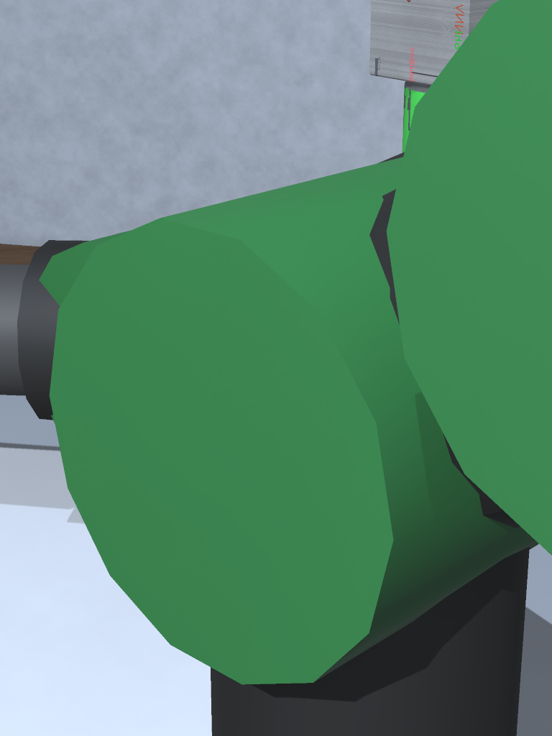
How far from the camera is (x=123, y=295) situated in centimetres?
29.9

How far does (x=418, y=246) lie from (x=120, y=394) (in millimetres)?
94

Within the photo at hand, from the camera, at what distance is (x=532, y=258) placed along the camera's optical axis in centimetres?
22.5

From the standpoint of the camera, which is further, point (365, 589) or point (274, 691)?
point (274, 691)

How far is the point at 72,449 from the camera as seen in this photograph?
32.7 centimetres

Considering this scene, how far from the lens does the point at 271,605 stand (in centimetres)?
29.2

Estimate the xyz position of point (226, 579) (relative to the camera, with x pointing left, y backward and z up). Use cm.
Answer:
(1.1, -30.1, -4.5)

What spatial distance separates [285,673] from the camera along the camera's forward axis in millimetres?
295

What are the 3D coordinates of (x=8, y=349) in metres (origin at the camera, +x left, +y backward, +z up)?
(0.112, -0.588, 0.008)

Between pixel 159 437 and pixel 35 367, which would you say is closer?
pixel 159 437

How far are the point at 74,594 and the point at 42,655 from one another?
1.85 inches

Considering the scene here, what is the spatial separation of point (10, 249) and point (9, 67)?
47.2cm

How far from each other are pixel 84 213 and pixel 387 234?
3.501 m

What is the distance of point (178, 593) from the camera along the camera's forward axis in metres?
0.314

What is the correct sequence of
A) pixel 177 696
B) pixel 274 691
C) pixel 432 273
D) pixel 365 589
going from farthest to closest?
pixel 177 696 → pixel 274 691 → pixel 365 589 → pixel 432 273

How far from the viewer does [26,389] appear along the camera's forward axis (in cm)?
58.4

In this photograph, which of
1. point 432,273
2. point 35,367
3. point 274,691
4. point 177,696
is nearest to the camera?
point 432,273

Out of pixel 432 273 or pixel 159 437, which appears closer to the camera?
pixel 432 273

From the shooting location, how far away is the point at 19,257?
11.986ft

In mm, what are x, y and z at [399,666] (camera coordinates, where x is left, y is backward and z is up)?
(-28, -316, -67)

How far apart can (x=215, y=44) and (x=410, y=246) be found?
3.294 metres

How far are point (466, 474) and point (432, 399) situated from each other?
0.014m

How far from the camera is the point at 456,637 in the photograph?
31.8 centimetres
